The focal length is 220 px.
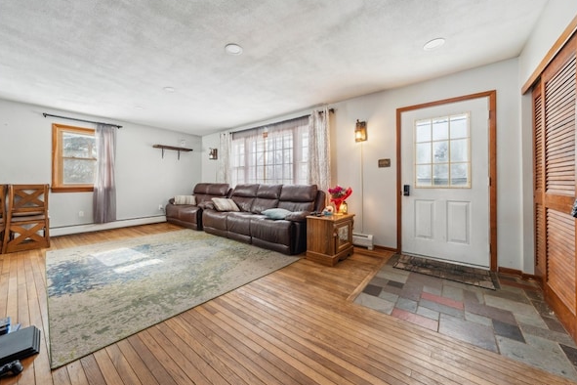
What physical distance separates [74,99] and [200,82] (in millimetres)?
2372

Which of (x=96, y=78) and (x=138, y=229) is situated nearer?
(x=96, y=78)

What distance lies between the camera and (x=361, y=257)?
10.4 feet

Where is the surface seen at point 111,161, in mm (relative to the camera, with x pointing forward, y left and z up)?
(4737, 3822, 666)

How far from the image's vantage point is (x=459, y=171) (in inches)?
114

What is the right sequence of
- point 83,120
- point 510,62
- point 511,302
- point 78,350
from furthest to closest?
1. point 83,120
2. point 510,62
3. point 511,302
4. point 78,350

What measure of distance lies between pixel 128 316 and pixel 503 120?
13.9 feet

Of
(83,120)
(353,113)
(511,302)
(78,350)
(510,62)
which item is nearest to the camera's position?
(78,350)

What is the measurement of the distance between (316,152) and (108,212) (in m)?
4.58

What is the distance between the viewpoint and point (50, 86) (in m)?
3.14

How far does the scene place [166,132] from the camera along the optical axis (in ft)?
19.0

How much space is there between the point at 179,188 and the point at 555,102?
6.75 meters

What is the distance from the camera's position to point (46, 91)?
3302 mm

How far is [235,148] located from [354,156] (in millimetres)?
3131

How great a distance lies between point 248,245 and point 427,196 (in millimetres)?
2721

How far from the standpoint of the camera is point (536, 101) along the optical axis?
7.60ft

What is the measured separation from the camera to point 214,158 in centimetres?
607

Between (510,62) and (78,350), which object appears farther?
(510,62)

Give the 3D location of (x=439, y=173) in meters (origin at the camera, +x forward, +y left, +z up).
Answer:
(3.01, -1.99, 0.25)

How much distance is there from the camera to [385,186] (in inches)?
135

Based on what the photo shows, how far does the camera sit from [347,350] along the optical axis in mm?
1419

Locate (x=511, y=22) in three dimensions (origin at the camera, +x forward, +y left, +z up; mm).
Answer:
(2023, -1944, 1484)

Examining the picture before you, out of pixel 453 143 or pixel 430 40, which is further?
pixel 453 143
